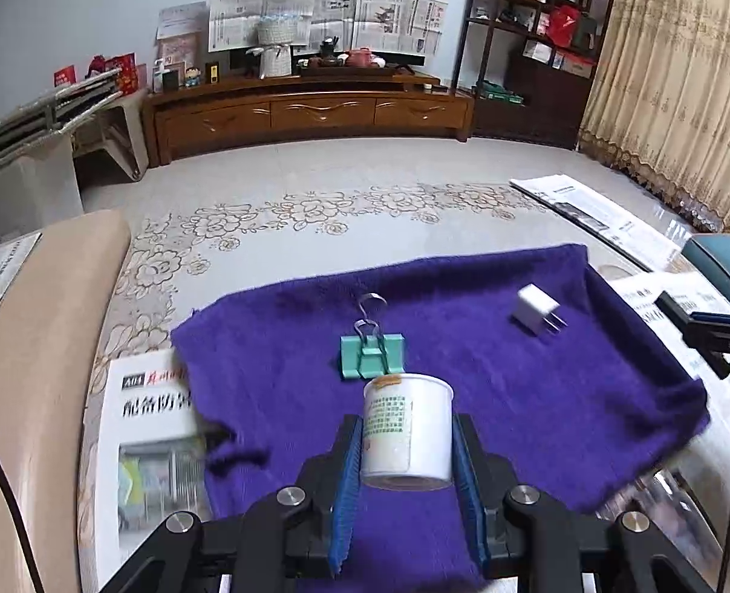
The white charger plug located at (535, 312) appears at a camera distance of 275 mm.
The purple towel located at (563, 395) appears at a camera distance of 238 mm.
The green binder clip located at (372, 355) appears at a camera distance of 243 mm.
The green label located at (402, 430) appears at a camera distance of 97 mm.
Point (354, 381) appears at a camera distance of 242 mm.
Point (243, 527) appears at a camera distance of 61 mm.
